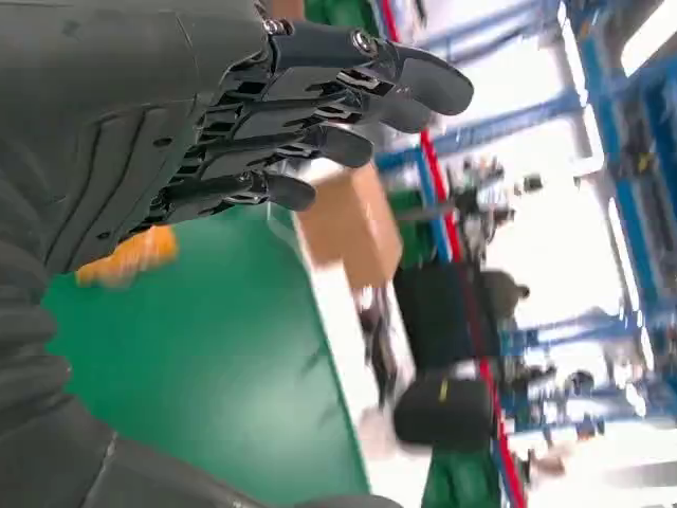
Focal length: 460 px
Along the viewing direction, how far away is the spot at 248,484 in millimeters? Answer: Approx. 508 mm
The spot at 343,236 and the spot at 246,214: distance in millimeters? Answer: Approx. 220 mm
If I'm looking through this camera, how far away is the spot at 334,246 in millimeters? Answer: Approx. 832 mm
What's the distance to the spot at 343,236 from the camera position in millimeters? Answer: Approx. 826 mm
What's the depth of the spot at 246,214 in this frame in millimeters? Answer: Approx. 658 mm
